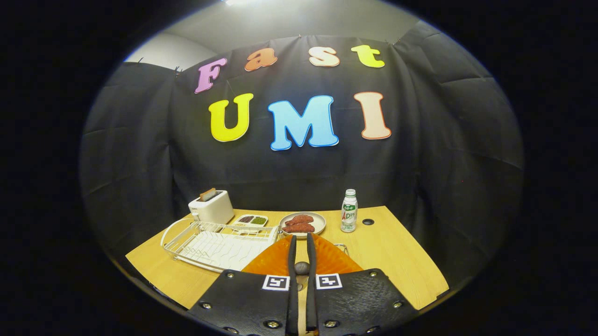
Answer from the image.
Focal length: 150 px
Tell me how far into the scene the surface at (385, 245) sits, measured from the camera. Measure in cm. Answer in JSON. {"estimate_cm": 43.6}
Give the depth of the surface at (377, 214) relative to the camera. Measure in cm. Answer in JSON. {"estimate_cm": 69.3}
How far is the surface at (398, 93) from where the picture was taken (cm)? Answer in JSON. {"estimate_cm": 63.8}
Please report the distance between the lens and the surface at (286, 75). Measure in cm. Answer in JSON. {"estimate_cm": 69.8}
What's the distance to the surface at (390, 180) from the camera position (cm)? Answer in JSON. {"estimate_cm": 75.4}
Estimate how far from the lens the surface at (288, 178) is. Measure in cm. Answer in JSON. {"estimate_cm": 81.1}
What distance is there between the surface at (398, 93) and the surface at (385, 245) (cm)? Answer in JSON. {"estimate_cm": 89.9}
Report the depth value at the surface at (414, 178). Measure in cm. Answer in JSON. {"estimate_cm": 73.5}
